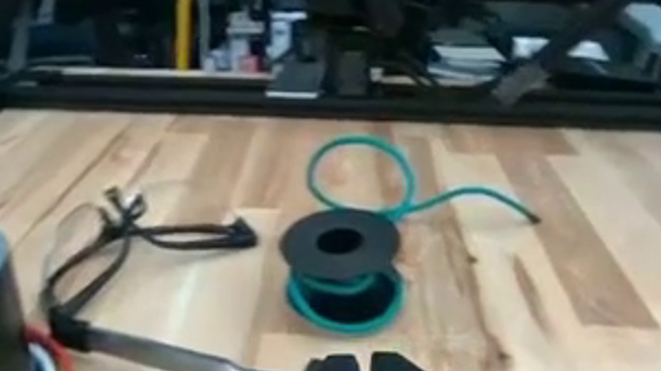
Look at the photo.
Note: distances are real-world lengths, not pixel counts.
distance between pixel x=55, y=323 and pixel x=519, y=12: 87.6 centimeters.
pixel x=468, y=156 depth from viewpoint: 64.0 centimeters.
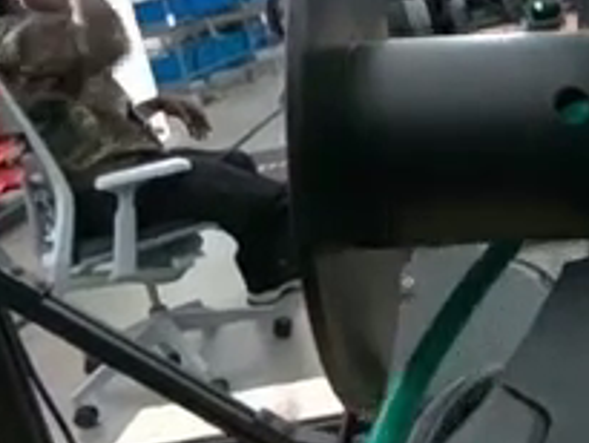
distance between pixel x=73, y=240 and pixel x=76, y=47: 57.1 centimeters.
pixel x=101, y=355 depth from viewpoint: 80.1 centimeters.
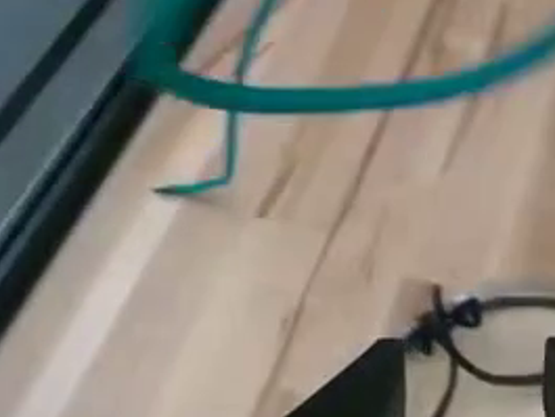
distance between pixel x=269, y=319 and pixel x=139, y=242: 9.0 centimeters.
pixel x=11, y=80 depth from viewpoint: 188.5 centimeters.
